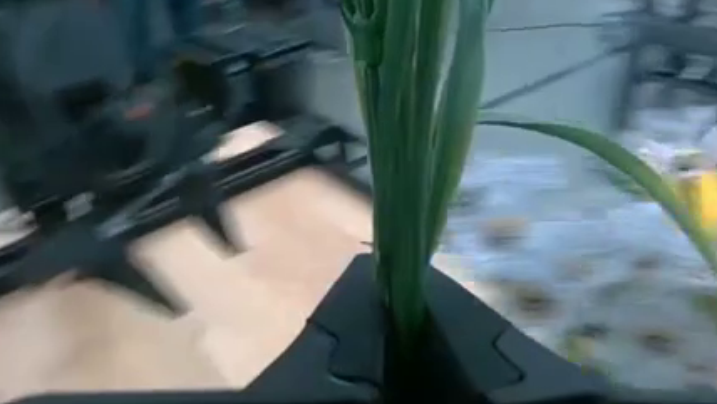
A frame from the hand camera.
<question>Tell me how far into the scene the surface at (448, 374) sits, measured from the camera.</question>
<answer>Around 70 mm</answer>
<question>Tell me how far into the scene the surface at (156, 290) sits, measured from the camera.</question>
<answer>Around 380 mm</answer>
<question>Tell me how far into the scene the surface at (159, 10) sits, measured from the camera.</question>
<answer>Around 2916 mm</answer>
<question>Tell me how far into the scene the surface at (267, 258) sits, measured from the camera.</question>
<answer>Around 666 mm</answer>
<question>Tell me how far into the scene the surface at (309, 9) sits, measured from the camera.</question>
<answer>Around 3984 mm</answer>
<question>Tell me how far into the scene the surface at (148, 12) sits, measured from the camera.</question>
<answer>Around 2883 mm</answer>
